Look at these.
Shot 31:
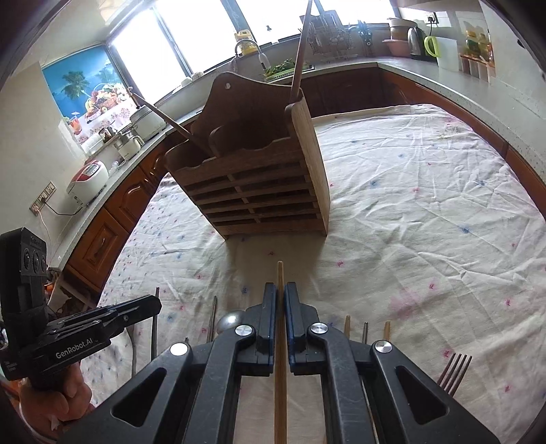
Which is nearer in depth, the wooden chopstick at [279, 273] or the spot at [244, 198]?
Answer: the wooden chopstick at [279, 273]
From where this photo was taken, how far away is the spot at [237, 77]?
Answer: approximately 0.166 m
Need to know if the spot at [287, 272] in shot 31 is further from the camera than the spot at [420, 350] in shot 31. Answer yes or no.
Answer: yes
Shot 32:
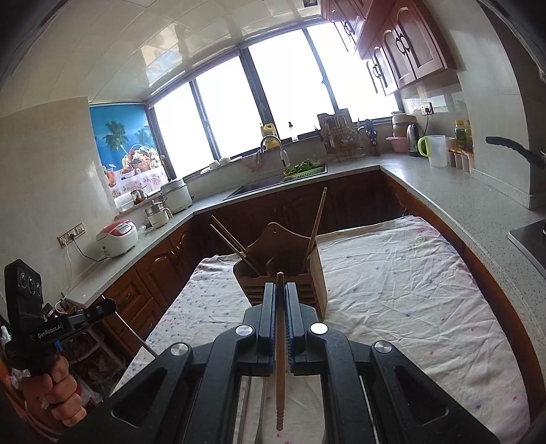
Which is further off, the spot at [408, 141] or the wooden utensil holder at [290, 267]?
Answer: the spot at [408, 141]
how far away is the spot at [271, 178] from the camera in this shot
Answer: approximately 1.823 m
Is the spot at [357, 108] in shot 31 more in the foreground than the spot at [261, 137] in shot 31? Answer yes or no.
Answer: no
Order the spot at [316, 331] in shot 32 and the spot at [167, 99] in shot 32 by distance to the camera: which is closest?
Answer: the spot at [316, 331] in shot 32
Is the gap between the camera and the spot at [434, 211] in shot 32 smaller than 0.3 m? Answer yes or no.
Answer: no
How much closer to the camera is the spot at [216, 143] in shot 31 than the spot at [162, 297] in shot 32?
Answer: 1.007 m
